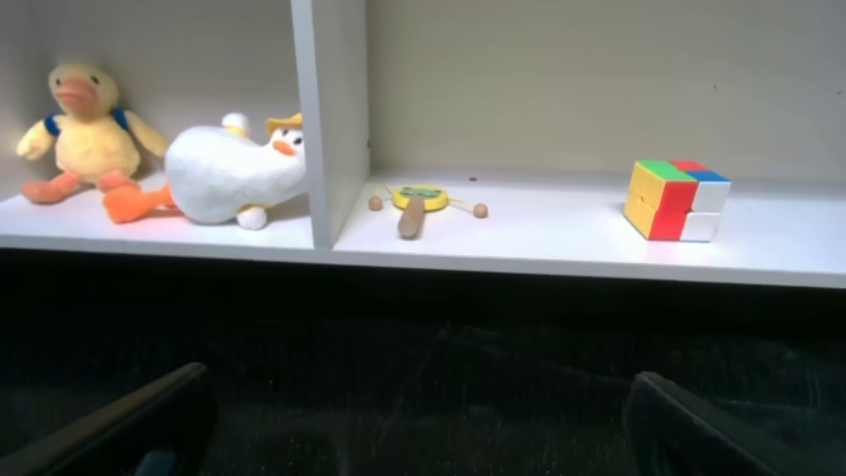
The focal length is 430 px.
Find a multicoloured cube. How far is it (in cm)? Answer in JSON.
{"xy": [677, 191], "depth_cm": 31.7}
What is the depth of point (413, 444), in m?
0.275
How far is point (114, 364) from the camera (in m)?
0.340
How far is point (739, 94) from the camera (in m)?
0.421
